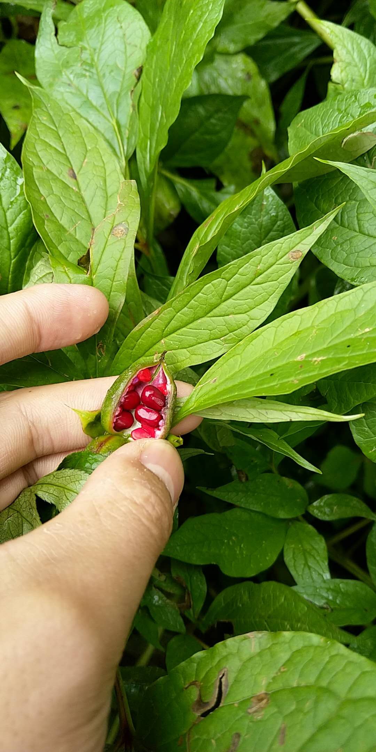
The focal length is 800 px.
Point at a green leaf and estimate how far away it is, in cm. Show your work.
Position in the image: (220, 304)
Edges: (114, 372), (335, 210)
Apparent span = √((335 − 114)² + (372 − 210)²) = 274 px
Physical span ≈ 7.2 cm
Depth = focal length × physical span ÷ apparent span = 800 × 7.2 ÷ 274 = 21.0 cm
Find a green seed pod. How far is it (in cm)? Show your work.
Position in the image: (140, 402)
Edges: (120, 434), (165, 363)
Apparent span = √((165 − 120)² + (434 − 363)²) = 84 px
Physical span ≈ 2.2 cm
Depth = focal length × physical span ÷ apparent span = 800 × 2.2 ÷ 84 = 21.0 cm
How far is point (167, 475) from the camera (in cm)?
20.7
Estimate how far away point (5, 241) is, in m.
0.250
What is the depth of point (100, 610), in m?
0.176
